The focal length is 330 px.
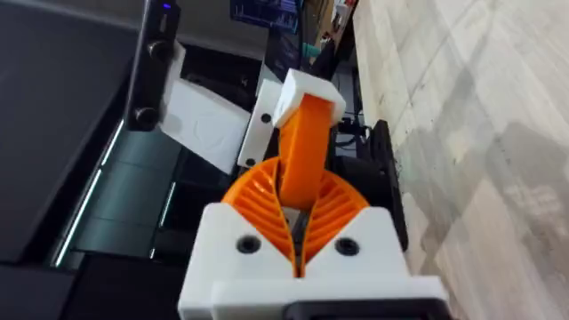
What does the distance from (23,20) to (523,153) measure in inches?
157.43

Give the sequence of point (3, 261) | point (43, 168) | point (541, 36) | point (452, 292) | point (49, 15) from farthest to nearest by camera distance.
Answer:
point (49, 15), point (43, 168), point (3, 261), point (452, 292), point (541, 36)

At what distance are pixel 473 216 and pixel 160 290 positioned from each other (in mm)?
1741

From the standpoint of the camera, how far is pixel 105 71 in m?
2.995

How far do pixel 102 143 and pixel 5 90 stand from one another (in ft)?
2.615

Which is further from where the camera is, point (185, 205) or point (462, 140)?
point (185, 205)

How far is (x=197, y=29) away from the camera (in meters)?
3.513

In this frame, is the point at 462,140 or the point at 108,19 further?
the point at 108,19

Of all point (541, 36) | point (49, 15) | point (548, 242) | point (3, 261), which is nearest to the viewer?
point (548, 242)

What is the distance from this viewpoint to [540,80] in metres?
0.230

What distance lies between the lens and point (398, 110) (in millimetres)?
461

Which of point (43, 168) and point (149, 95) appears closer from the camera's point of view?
point (149, 95)

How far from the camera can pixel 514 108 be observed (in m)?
0.250

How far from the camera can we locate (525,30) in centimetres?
25.3

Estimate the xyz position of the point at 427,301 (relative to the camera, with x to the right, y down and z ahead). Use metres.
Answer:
(0.044, 0.047, 0.104)

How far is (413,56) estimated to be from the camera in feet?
1.476

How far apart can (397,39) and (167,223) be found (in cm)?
347.3

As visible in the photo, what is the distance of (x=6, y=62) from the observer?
2718mm

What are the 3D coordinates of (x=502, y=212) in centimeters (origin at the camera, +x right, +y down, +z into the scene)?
(15.8, 4.3, 24.0)

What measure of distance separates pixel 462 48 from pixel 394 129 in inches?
6.00

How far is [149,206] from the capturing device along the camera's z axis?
354.5 cm

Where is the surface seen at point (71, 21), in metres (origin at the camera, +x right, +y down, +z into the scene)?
(-2.110, -1.302, 3.156)

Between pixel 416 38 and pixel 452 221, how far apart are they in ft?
0.899
